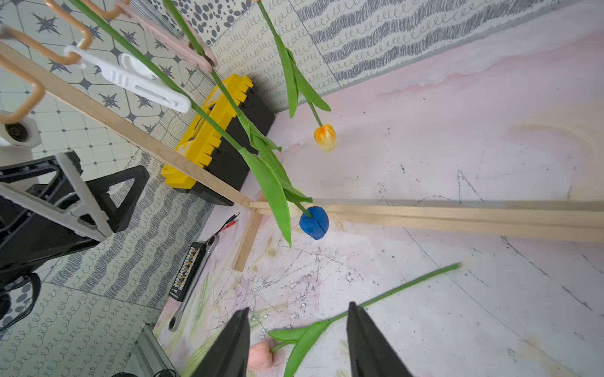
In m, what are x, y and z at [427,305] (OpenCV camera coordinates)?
(0.147, 0.129, 0.273)

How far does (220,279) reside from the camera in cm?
53.2

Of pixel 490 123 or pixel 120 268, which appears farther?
pixel 120 268

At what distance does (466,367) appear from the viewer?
230mm

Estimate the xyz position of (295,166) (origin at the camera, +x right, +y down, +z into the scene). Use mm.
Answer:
(-18, -52, 575)

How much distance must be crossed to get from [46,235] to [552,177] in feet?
1.674

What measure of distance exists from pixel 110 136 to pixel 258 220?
1.471ft

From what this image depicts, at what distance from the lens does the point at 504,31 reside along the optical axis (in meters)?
0.397

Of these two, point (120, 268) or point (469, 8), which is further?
point (120, 268)

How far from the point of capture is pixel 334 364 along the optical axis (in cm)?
30.2

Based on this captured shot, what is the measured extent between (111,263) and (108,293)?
0.073 meters

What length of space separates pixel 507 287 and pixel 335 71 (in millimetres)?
559

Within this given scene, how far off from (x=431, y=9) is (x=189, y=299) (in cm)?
79.7

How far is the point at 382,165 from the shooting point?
1.354 ft

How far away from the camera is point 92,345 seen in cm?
55.9

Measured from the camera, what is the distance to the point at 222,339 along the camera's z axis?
0.073m

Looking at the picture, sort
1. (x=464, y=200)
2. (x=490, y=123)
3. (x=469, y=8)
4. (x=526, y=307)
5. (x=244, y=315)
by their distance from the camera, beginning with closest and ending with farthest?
(x=244, y=315) → (x=526, y=307) → (x=464, y=200) → (x=490, y=123) → (x=469, y=8)

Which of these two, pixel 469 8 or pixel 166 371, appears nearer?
pixel 469 8

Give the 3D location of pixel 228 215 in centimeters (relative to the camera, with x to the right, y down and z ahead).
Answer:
(-21.2, 7.3, 65.6)

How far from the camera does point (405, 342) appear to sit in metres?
0.268

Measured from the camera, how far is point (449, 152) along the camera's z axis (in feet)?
1.148

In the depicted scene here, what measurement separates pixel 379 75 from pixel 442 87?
18.9 centimetres

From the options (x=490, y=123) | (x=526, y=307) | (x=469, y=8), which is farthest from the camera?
(x=469, y=8)
